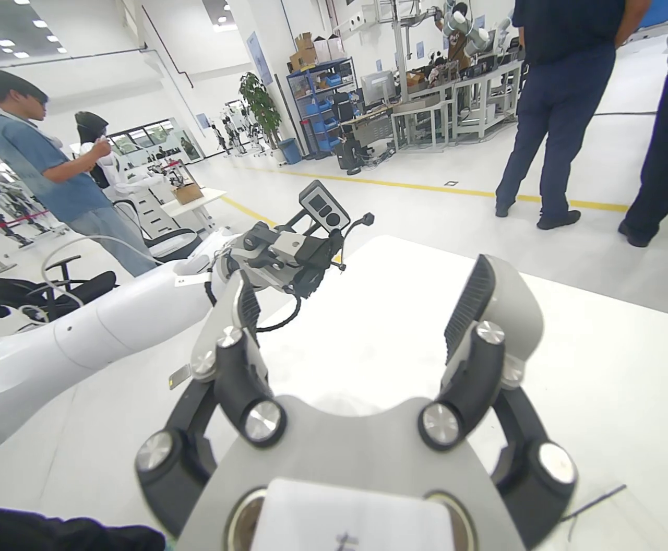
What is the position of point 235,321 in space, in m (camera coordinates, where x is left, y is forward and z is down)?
(0.044, 0.086, 0.024)

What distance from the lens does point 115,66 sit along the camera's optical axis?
4723 millimetres

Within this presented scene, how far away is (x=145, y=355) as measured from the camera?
5.508 ft

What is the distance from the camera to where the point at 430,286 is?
615mm

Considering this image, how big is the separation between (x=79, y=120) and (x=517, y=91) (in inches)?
210.29

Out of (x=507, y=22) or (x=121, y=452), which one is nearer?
(x=121, y=452)

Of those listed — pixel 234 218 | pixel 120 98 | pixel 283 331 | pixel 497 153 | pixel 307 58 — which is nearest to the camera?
pixel 283 331

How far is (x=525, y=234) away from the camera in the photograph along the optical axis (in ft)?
5.456

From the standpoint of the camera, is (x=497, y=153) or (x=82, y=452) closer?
(x=82, y=452)

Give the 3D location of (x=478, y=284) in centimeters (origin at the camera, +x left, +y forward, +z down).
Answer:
(-4.8, 9.0, 1.0)

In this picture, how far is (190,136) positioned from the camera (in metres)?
5.743

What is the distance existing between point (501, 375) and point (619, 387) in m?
0.492

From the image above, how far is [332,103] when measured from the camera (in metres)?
4.455

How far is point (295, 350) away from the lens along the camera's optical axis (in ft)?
1.831

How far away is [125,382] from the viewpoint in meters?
1.524

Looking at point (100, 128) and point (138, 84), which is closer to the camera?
point (100, 128)

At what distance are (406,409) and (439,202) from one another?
8.216 feet

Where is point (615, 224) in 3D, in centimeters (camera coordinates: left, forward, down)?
(-169.9, 151.4, -21.8)

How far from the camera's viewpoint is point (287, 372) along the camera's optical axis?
1.695ft

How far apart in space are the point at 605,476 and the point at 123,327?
619mm

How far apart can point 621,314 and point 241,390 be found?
658mm

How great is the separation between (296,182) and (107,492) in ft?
12.957

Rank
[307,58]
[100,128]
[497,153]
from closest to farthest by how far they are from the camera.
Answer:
[100,128] < [497,153] < [307,58]
